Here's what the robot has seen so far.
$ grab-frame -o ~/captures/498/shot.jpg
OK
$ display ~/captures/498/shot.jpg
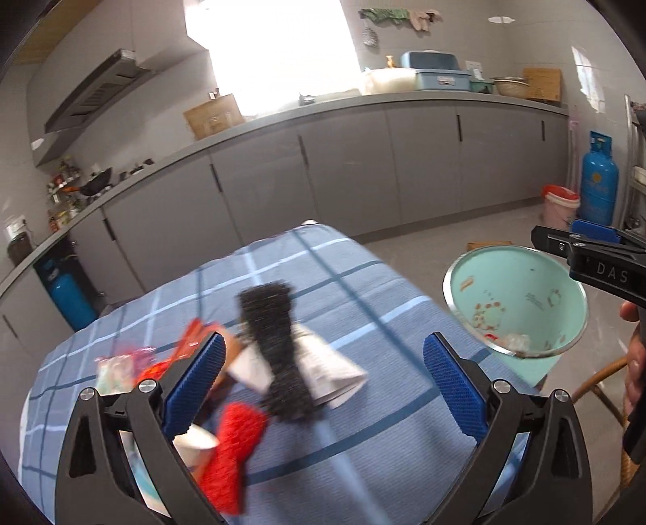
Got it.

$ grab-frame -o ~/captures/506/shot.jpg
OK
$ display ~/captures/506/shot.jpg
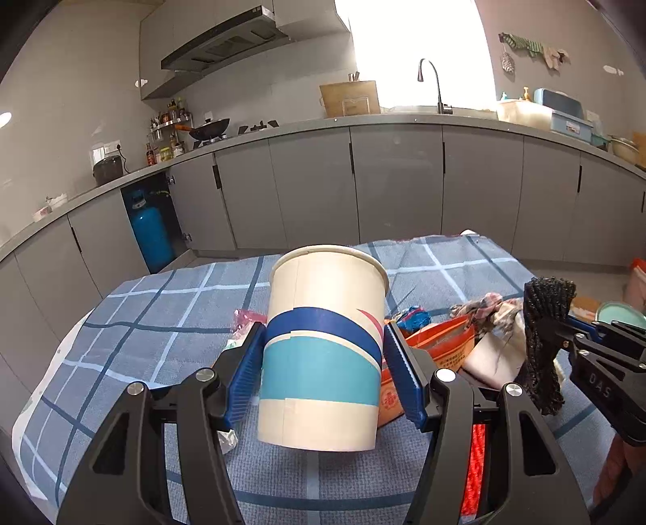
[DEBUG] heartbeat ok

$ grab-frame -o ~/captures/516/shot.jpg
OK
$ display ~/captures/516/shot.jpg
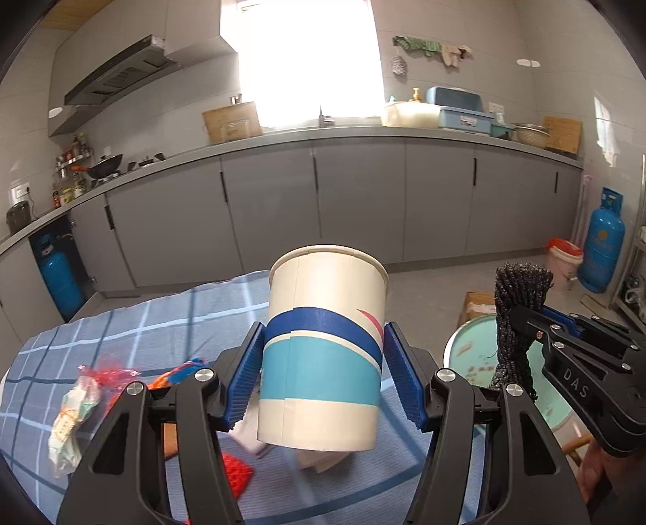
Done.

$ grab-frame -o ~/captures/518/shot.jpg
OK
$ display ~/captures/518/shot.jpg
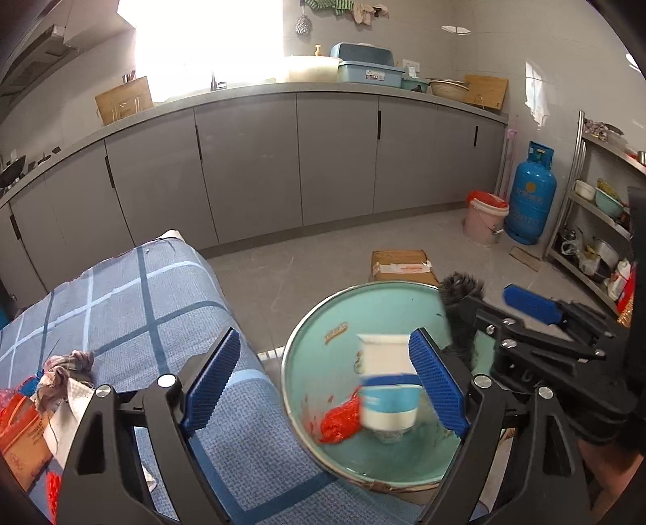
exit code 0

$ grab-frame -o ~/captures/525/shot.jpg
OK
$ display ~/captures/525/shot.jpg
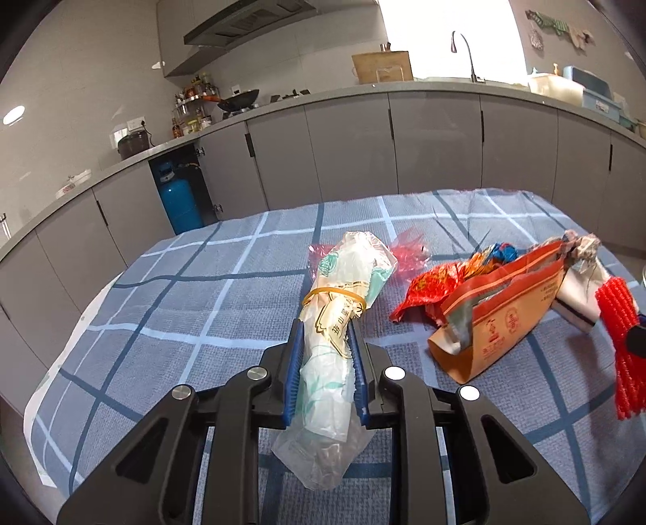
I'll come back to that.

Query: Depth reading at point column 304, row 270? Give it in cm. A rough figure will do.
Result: 29 centimeters
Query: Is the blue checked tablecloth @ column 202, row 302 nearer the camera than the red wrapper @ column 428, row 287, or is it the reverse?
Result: the red wrapper
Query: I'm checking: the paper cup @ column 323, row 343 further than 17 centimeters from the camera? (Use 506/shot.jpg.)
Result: no
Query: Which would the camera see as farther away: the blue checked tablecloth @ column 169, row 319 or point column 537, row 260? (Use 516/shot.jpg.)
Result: point column 537, row 260
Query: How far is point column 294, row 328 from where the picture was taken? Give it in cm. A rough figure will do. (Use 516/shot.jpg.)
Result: 9 centimeters
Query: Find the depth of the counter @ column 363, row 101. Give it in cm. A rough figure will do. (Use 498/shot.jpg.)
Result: 93 centimeters
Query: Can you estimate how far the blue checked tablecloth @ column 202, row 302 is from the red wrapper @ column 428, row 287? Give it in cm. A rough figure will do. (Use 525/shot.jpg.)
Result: 25 centimeters
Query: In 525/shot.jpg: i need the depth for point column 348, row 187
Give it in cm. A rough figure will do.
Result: 125 centimeters
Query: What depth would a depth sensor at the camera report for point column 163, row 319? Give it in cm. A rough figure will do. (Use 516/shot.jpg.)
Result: 36 centimeters
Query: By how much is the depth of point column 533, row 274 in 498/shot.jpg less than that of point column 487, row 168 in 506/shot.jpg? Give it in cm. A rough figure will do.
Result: 60 centimeters
